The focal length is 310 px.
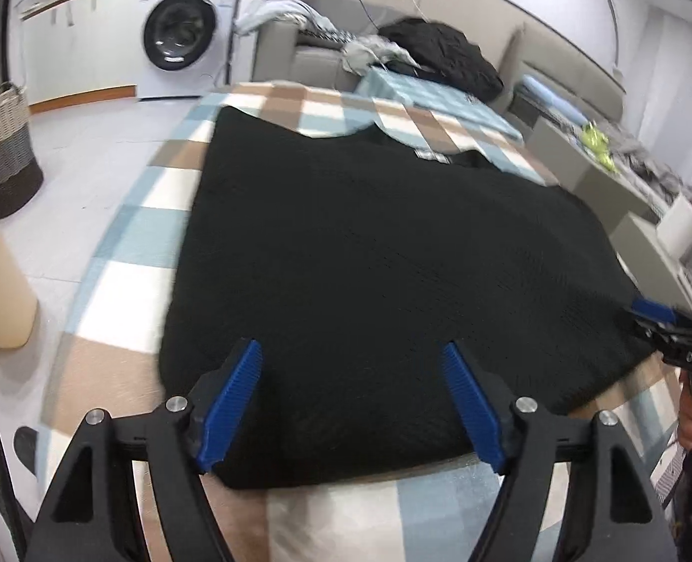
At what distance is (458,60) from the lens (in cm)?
144.8

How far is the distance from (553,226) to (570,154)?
0.726 metres

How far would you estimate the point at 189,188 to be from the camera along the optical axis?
26.1 centimetres

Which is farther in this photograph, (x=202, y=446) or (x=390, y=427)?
(x=390, y=427)

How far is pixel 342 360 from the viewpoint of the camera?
0.537ft

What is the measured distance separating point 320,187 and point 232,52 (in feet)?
6.187

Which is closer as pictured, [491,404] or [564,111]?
[491,404]

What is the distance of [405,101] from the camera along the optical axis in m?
0.964

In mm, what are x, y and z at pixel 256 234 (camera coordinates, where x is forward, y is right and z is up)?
(208, -63, 32)

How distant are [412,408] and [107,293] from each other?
0.696 feet

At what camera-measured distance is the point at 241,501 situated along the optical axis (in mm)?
117

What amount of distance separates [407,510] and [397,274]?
0.519 feet

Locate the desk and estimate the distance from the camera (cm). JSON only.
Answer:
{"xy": [410, 517], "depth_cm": 12.5}

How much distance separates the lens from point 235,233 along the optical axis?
0.203 meters

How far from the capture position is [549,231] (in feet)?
1.033

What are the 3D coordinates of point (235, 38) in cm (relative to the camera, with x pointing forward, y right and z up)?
(133.7, -68.1, 144.4)

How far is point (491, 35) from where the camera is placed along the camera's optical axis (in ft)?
6.616
